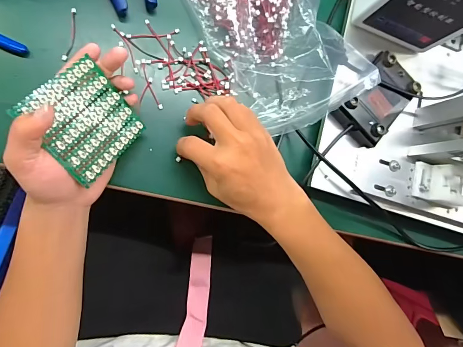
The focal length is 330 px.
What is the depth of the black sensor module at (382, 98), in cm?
37.9
